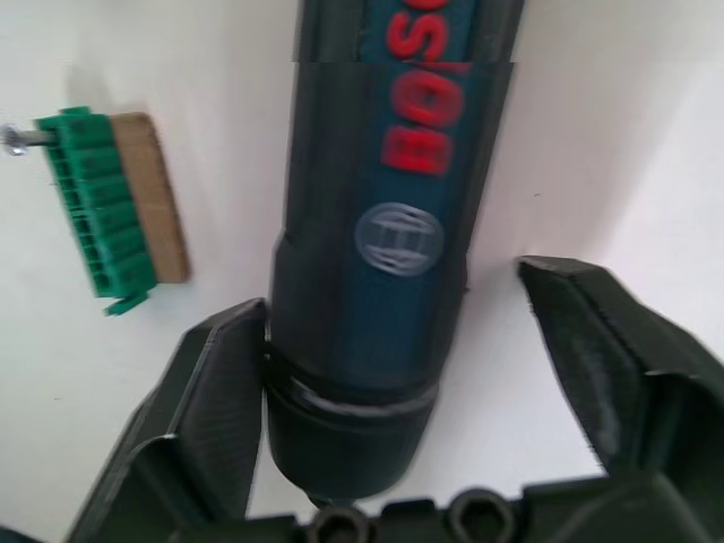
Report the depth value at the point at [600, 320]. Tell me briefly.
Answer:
3 in from the camera.
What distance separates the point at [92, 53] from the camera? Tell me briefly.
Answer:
The camera is 4 in from the point at [92, 53].
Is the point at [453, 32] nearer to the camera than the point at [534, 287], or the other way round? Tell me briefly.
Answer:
The point at [453, 32] is closer to the camera.
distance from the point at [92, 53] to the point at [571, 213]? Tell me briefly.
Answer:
About 4 in, straight-line.
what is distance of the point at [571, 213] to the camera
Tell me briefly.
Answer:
The depth is 4 in.
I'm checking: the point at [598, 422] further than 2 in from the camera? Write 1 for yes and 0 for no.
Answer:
1
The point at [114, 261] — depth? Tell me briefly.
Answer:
Maybe 4 in.
